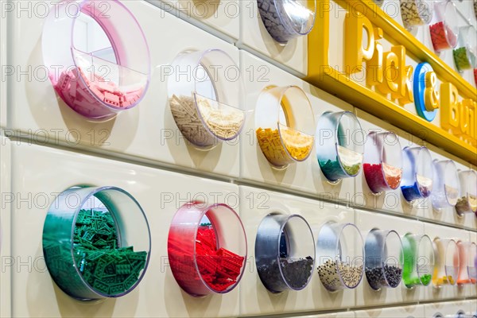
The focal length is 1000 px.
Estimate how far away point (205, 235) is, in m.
3.18
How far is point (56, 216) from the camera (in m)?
2.63
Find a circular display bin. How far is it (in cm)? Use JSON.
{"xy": [96, 242], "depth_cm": 272.0}
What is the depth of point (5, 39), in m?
2.61
